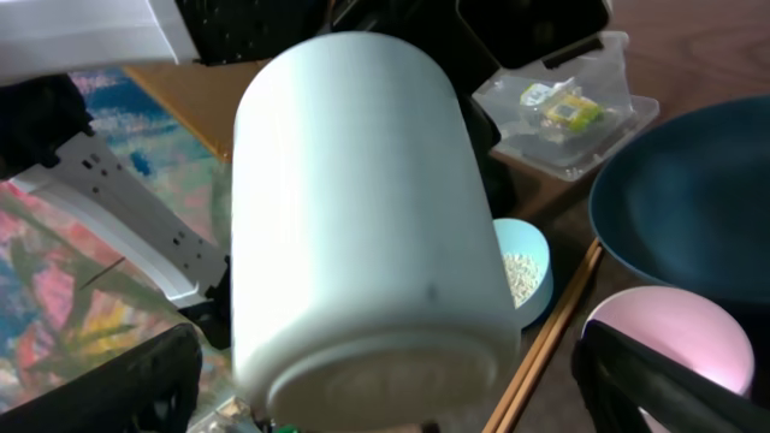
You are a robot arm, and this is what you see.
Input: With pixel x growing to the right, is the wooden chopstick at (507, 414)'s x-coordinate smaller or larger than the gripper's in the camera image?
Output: larger
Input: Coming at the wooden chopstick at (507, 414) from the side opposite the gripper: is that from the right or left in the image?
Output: right
